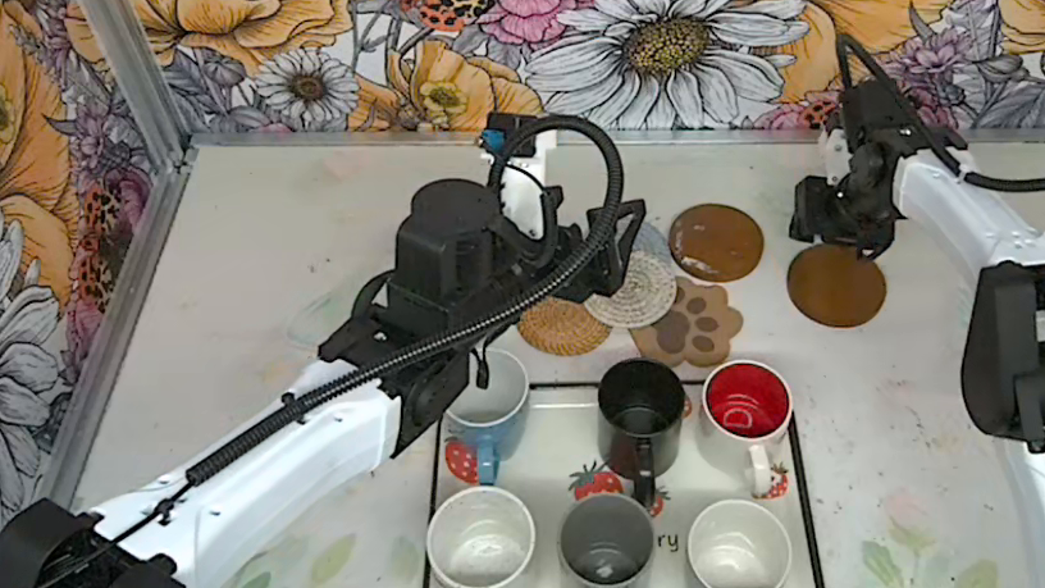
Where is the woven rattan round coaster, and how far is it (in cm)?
(558, 326), 105.8 cm
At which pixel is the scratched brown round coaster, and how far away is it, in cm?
(715, 242), 114.0 cm
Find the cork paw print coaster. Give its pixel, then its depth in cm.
(699, 326), 105.9 cm
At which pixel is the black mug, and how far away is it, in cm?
(639, 402), 93.5 cm
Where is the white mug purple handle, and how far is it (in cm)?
(738, 552), 88.9 cm
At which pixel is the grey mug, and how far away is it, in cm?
(607, 545), 86.7 cm
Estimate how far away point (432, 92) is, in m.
1.24
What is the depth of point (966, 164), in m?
0.82
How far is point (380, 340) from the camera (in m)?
0.63
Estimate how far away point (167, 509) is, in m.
0.47
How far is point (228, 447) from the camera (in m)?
0.51
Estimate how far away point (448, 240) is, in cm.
61.1
